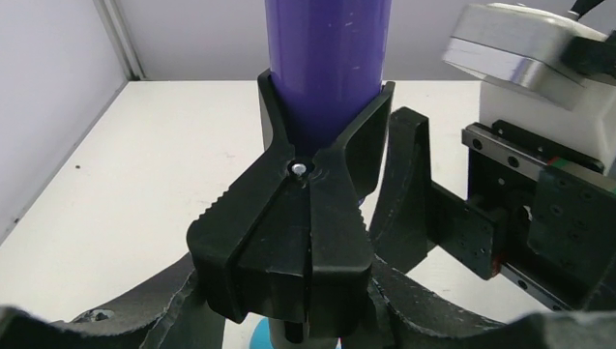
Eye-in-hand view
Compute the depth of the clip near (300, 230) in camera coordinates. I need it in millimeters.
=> 93 mm
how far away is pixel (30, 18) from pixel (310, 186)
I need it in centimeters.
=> 64.0 cm
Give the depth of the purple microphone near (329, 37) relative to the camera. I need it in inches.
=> 4.4 in
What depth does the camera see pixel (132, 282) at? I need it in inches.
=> 17.5 in
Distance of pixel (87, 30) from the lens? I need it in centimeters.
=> 67.3 cm
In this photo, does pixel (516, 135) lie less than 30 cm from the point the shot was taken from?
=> Yes
